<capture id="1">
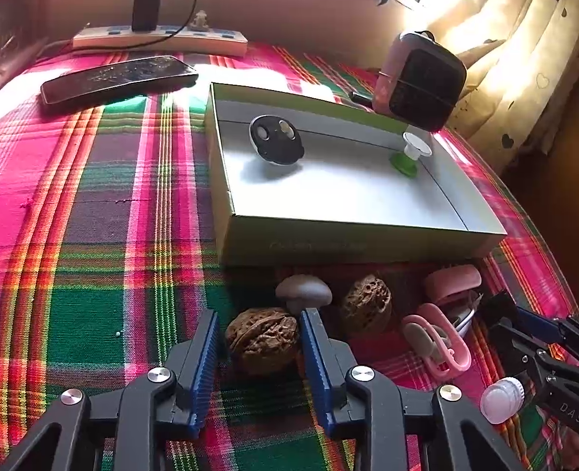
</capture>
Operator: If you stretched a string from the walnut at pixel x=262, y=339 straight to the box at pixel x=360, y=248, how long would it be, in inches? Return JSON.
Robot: {"answer_in": 3.1}
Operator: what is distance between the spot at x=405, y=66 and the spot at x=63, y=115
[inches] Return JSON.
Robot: {"answer_in": 14.5}
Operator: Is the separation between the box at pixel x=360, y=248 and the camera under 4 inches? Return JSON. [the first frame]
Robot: {"answer": false}
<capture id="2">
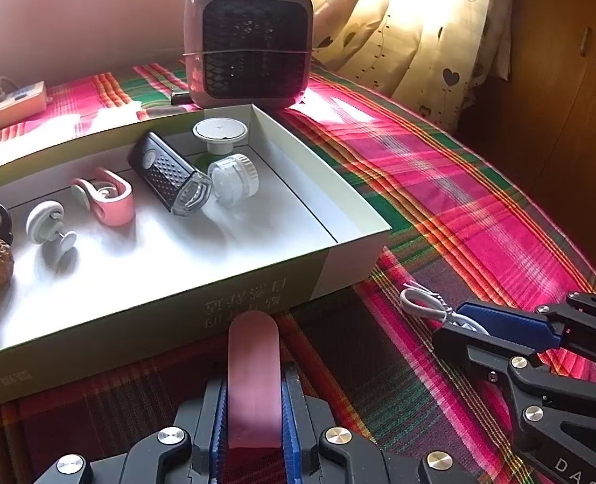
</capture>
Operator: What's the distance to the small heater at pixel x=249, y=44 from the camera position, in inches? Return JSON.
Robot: {"answer_in": 10.0}
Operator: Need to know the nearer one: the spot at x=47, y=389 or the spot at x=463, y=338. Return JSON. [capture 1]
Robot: {"answer": "spot at x=47, y=389"}
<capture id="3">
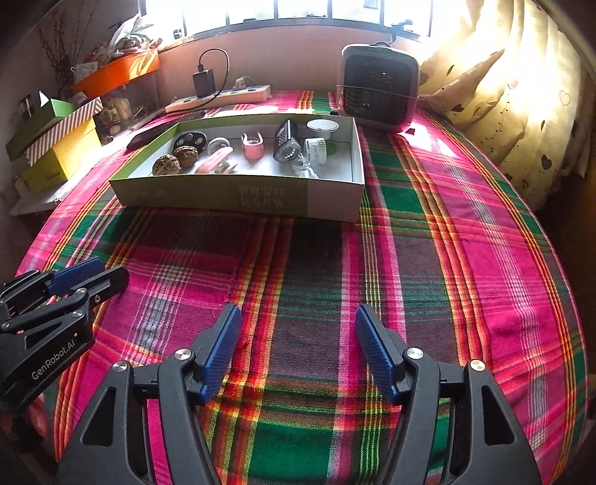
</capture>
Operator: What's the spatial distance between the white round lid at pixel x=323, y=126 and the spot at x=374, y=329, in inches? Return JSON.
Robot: {"answer_in": 8.2}
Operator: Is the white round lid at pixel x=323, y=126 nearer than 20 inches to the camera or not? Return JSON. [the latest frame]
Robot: {"answer": true}
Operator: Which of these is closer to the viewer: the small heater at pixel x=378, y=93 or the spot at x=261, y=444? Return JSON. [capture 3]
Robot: {"answer": "spot at x=261, y=444"}
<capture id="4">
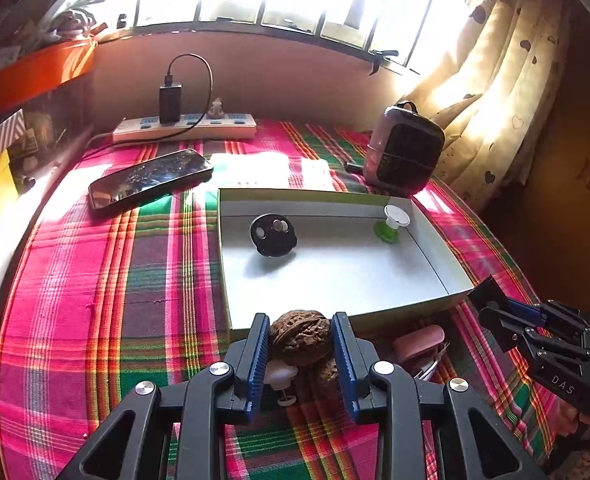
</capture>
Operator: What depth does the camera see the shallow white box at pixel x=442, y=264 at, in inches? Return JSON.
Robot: {"answer_in": 10.1}
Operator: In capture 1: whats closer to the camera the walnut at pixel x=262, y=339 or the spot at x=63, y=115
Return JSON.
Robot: {"answer": "walnut at pixel x=262, y=339"}
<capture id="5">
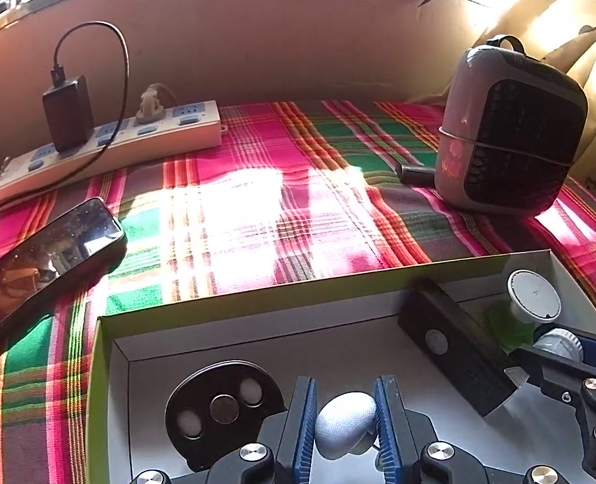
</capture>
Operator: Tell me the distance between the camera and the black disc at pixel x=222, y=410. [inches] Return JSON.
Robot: {"answer_in": 4.3}
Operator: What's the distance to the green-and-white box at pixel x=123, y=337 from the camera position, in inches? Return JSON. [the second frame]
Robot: {"answer_in": 3.8}
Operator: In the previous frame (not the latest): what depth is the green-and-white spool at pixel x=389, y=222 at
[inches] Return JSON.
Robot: {"answer_in": 11.0}
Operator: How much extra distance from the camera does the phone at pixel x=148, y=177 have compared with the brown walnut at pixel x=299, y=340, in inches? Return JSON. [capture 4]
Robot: {"answer_in": 6.2}
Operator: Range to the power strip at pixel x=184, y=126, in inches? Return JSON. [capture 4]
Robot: {"answer_in": 14.2}
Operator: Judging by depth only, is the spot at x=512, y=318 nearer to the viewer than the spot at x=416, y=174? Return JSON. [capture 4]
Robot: {"answer": true}
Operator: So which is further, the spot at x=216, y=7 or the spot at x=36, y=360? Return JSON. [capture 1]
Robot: {"answer": "spot at x=216, y=7"}
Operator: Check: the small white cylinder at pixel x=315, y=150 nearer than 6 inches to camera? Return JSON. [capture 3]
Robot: {"answer": false}
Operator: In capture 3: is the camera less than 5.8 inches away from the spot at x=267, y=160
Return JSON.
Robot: {"answer": false}
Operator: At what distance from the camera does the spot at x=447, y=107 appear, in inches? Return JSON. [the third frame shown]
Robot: {"answer_in": 15.3}
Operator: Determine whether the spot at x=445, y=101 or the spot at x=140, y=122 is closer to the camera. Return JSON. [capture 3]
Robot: {"answer": "spot at x=445, y=101"}
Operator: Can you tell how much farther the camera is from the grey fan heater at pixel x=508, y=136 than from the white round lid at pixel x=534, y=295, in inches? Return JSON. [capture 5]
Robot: {"answer_in": 2.2}
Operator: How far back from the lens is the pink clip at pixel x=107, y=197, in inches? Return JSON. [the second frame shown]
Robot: {"answer_in": 6.4}
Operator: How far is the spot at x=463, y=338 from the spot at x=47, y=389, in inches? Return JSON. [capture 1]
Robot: {"answer_in": 9.2}
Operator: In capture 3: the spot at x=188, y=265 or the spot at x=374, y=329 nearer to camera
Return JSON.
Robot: {"answer": "spot at x=374, y=329"}
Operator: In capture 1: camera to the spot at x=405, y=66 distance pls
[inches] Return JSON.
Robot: {"answer_in": 11.9}
